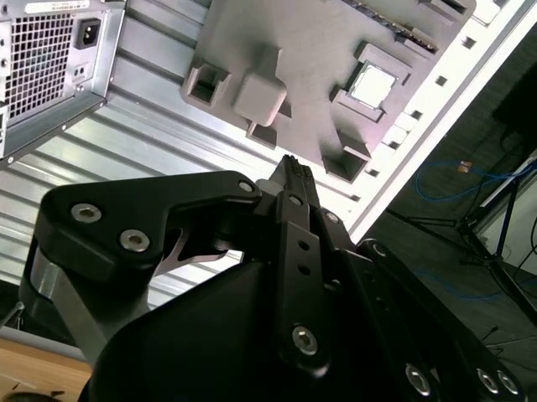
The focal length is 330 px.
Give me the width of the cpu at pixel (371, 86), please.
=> 36mm or so.
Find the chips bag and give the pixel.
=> This image doesn't seem to have a chips bag in it.
